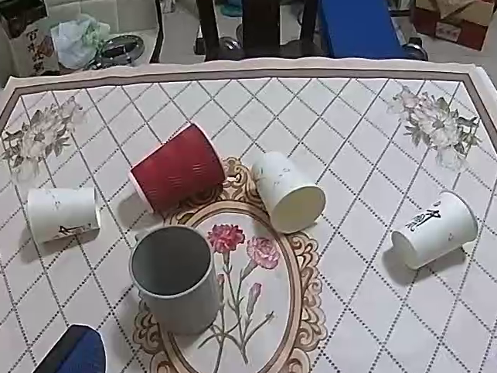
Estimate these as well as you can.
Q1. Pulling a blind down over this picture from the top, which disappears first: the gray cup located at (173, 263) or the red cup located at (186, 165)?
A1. The red cup

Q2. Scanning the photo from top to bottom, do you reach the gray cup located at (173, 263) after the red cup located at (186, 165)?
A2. Yes

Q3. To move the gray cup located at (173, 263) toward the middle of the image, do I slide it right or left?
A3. Right

